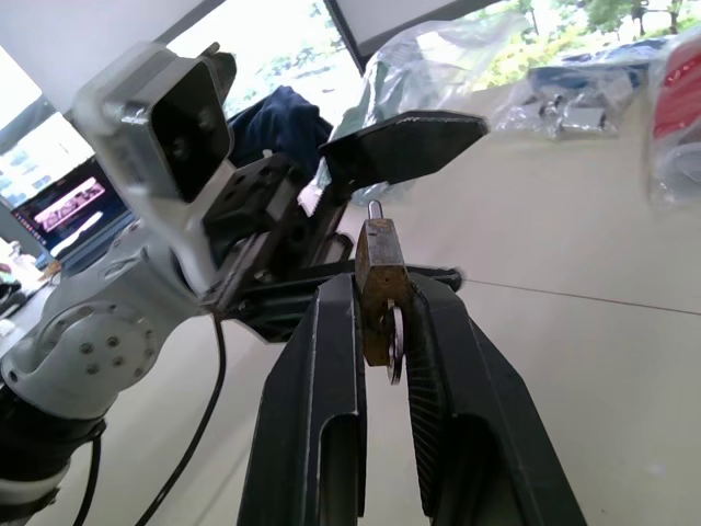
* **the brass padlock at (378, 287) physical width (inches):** 0.4
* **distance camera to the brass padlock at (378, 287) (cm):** 8.6
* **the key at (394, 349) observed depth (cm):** 8.1
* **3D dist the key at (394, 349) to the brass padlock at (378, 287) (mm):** 13
